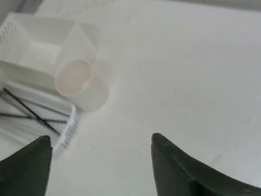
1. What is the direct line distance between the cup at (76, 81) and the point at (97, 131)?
Roughly 0.105 m in a straight line.
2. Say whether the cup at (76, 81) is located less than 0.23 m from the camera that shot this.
no
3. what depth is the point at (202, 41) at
I'd say 0.515 m.
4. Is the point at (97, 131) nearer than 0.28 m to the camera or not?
no
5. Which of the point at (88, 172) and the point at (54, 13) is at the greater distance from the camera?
the point at (54, 13)
